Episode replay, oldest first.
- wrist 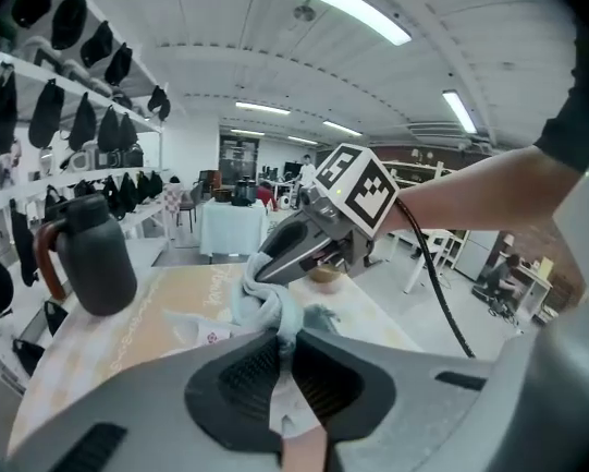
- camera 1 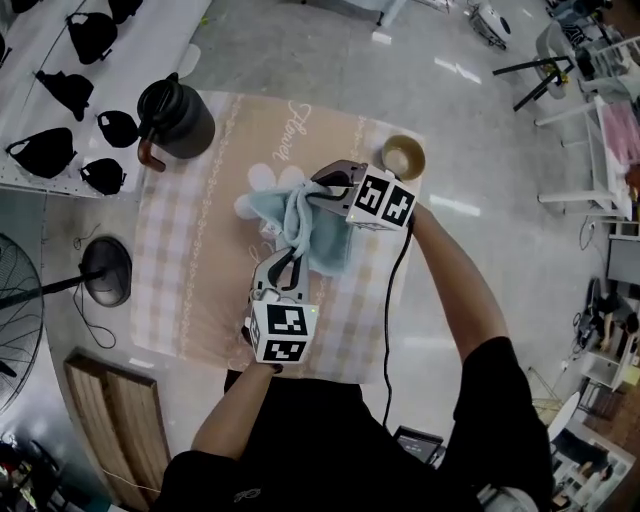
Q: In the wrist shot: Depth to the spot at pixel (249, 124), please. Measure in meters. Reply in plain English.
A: I'd estimate 4.359 metres.
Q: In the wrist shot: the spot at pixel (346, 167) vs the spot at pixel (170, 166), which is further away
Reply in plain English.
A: Farther: the spot at pixel (170, 166)
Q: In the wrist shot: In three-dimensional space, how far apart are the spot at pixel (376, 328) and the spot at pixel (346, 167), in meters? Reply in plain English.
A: Estimated: 0.302 metres.
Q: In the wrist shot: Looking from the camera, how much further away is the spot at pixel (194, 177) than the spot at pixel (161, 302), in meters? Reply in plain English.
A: Around 3.759 metres deeper.
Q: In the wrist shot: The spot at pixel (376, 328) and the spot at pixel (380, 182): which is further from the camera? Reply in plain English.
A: The spot at pixel (376, 328) is further.
